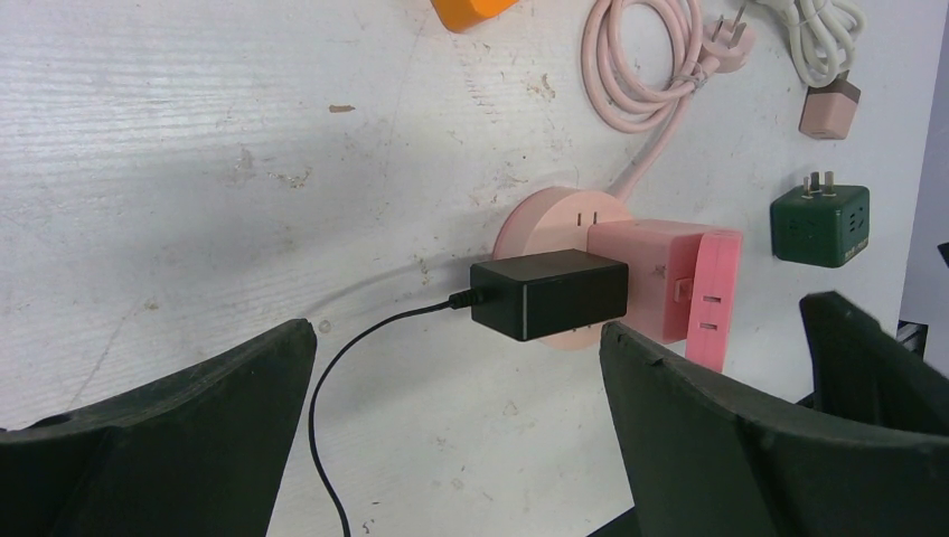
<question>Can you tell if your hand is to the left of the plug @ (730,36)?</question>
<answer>yes</answer>
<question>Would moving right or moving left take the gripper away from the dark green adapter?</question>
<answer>left</answer>
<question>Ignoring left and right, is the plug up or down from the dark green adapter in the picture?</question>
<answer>up</answer>
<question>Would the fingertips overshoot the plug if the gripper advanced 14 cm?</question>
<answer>no</answer>
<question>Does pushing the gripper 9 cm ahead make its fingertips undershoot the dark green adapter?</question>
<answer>yes</answer>
